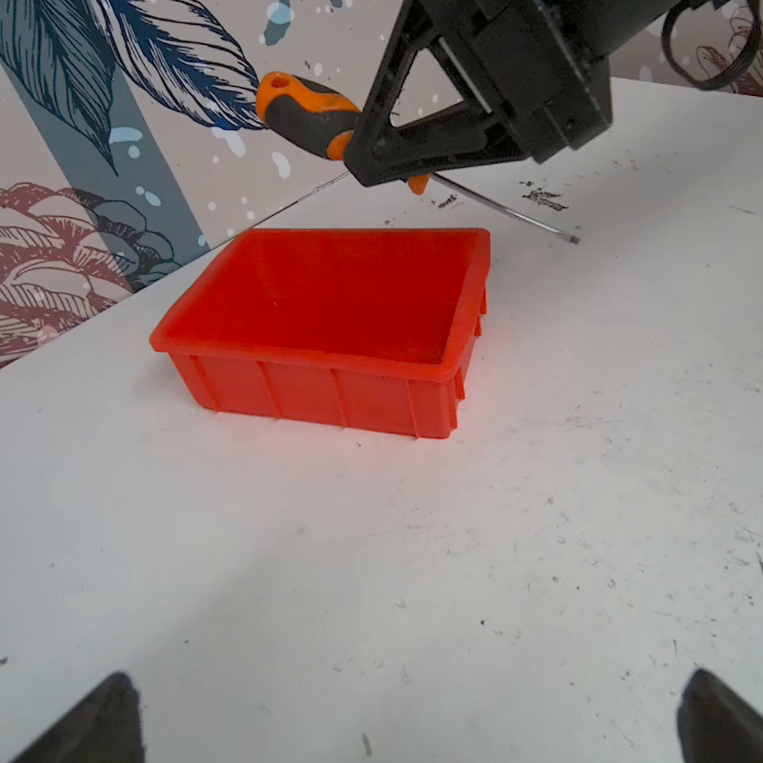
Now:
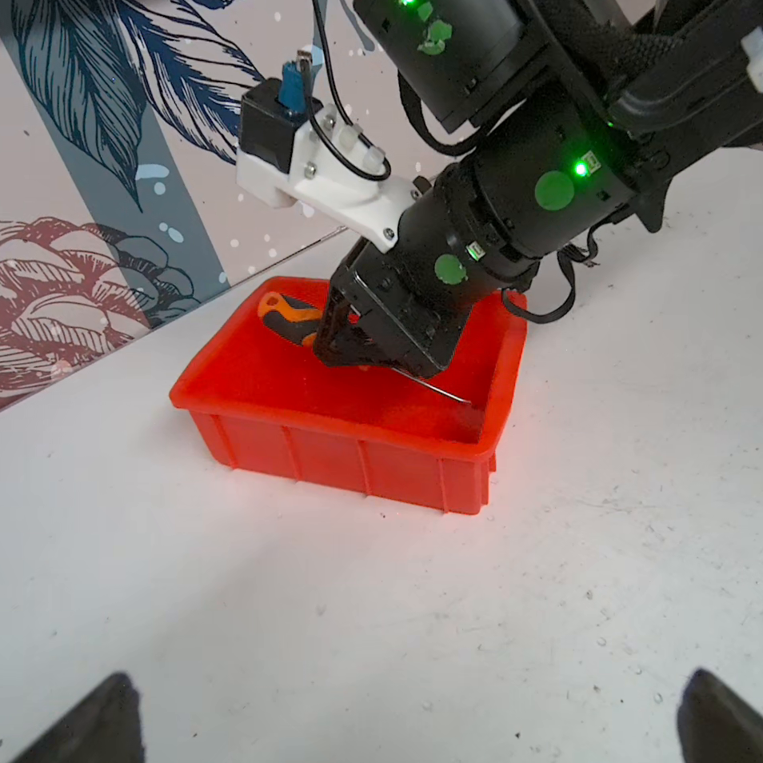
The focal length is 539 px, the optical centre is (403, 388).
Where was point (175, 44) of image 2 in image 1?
[140, 4]
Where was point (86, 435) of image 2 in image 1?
[74, 391]
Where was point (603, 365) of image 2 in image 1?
[569, 299]
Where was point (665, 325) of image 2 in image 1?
[629, 260]
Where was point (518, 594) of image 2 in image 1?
[485, 504]
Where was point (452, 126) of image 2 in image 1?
moved
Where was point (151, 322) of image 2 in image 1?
[133, 286]
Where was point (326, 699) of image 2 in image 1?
[307, 604]
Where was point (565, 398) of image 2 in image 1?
[532, 331]
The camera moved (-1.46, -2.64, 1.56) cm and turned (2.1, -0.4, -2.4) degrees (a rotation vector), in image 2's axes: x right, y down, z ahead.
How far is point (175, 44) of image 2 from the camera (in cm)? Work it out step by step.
In image 1: (140, 4)
Lens distortion: small, but non-square pixels can throw off triangulation
Depth ≈ 45.8 cm
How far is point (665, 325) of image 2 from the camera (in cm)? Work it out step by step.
In image 1: (629, 260)
Lens distortion: small, but non-square pixels can throw off triangulation
Depth ≈ 40.2 cm
